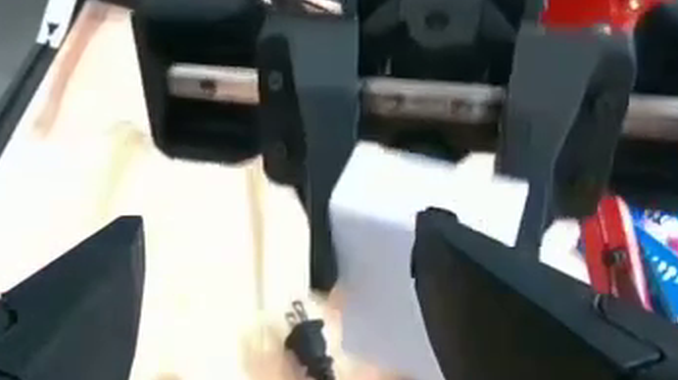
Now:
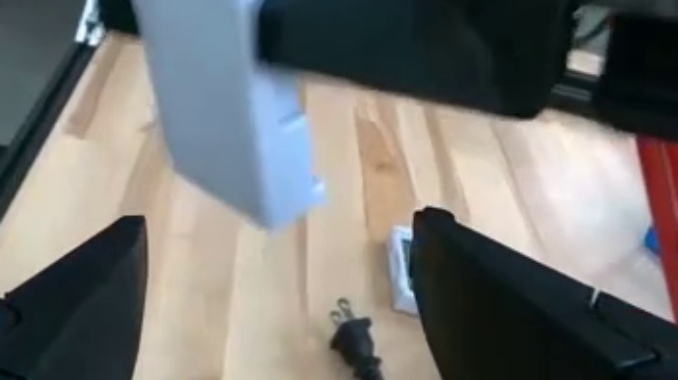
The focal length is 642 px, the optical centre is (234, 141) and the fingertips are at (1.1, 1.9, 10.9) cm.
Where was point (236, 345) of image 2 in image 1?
[195, 346]
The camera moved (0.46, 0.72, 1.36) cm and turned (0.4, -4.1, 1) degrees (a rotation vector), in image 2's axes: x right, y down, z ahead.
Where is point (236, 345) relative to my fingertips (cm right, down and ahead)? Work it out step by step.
Same point in image 1: (195, 346)
Lens distortion: small
Without the rotation = (195, 346) rotated by (-0.4, 4.1, -1) degrees = (245, 351)
Shift in x = 245 - 236 = 9 px, too small to triangulate
Estimated depth ≈ 34.8 cm
Right of the camera = (x - centre x) · depth / focal length = (236 - 234) · 34.8 / 642 = 0.1 cm
Down from the camera = (y - centre y) · depth / focal length = (345 - 141) · 34.8 / 642 = 11.1 cm
From the fingertips = (right, down, depth) - fingertips = (0.1, 11.1, 34.8) - (1.1, 1.9, 10.9) = (-1.0, 9.2, 23.9) cm
Would closing now pinch that exact spot? no
